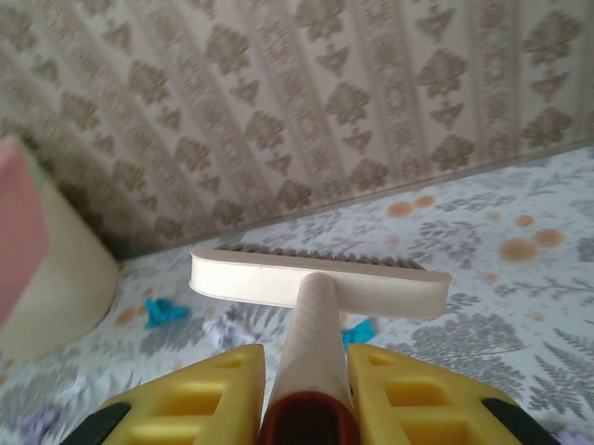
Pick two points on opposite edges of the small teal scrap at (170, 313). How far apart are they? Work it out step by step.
True size ≈ 6.0 cm
Endpoints: (148, 313), (188, 313)
Size in the image = 188 - 148 = 40 px
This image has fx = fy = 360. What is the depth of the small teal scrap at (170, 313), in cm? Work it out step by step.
Distance from the camera = focal length · true size / size in the image = 360 · 6.0 / 40 = 54.0 cm
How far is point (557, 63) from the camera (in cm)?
50.1
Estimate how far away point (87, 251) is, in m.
0.652
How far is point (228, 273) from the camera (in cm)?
20.3
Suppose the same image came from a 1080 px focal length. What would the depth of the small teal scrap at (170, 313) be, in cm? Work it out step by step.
Distance from the camera = focal length · true size / size in the image = 1080 · 6.0 / 40 = 162.0 cm
